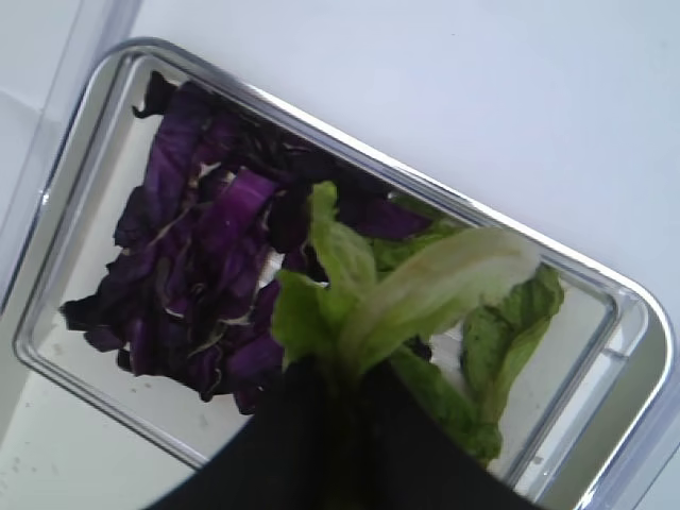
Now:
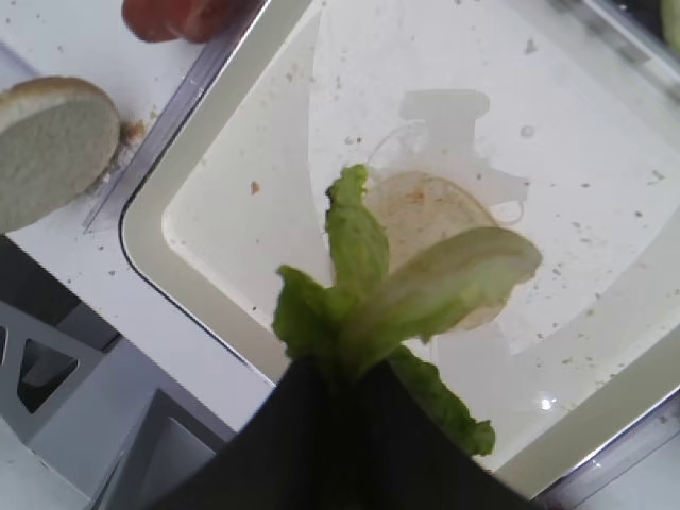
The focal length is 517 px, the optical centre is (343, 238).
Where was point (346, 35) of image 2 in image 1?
[47, 431]
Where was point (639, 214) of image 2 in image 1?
out of view
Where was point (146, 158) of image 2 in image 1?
out of view
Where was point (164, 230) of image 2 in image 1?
out of view
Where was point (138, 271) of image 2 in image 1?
out of view
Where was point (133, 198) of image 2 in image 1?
out of view
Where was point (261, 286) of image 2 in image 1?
out of view
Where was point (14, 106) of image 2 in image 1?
out of view
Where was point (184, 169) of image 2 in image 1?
out of view
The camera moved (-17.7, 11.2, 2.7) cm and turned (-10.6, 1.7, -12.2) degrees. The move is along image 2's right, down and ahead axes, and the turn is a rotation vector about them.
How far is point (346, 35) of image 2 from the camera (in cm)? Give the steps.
Same point in image 1: (47, 431)
Lens distortion: small
With the camera's turn undone = (47, 431) rotated by (10.6, -1.7, 12.2) degrees = (15, 265)
Parallax in x = 15 - 346 = -331 px
Pixels from centre = 15 - 343 = -328 px
Depth = (focal length × move right - pixels from centre × move ahead) / parallax = (517 × (-17.7) - (-328) × 2.7) / (-331) = (-9150.9 - (-885.6)) / (-331) = -8265.3 / (-331) = 25.0 cm
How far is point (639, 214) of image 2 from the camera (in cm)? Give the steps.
Same point in image 1: out of view, so can't triangulate
Depth by eye ≈ 24.6 cm
